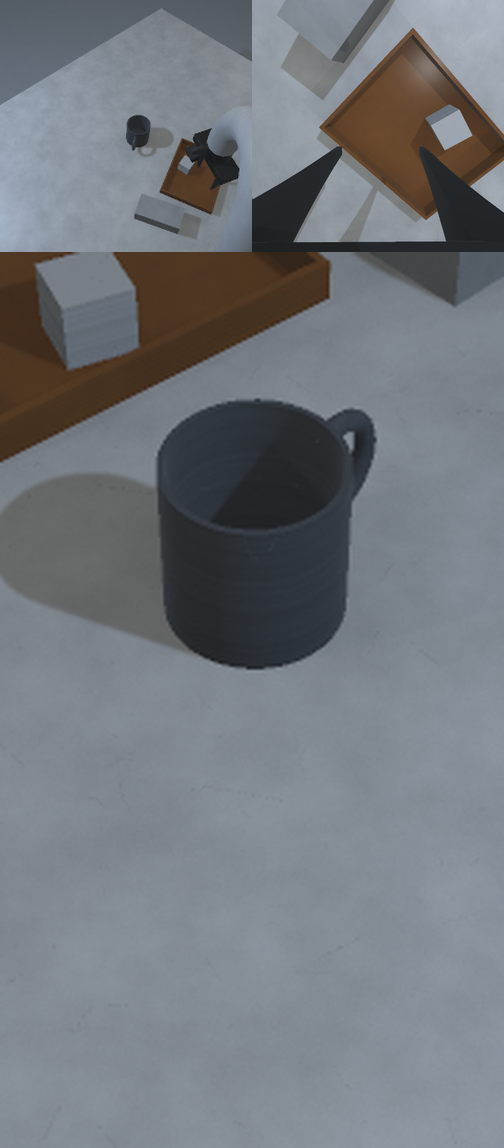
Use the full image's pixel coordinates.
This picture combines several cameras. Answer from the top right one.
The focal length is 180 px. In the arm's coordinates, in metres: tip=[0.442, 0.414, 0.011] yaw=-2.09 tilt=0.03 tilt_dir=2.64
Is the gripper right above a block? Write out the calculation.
Block: pixel (449, 126)
Going straight down, the gripper lands at: (384, 125)
Error right in the picture ≈ 0.080 m
Error up in the picture ≈ 0.010 m
Picture right, in the arm's axes = (cos(yaw), sin(yaw)) = (cos(-2.09), sin(-2.09)) = (-0.496, -0.868)
Picture up, in the arm's axes = (-sin(yaw), cos(yaw)) = (0.868, -0.496)
Move = error right × picture right + error up × picture up = 0.080 × (-0.496, -0.868) + 0.010 × (0.868, -0.496) = (-0.031, -0.074) m
Goal = tip + move = (0.442, 0.414) + (-0.031, -0.074) = (0.411, 0.340) m
Distance to move = √((-0.031)² + (-0.074)²) = 0.080 m
Lined up (within 0.02 m)? 0.080 ≥ 0.02, so no
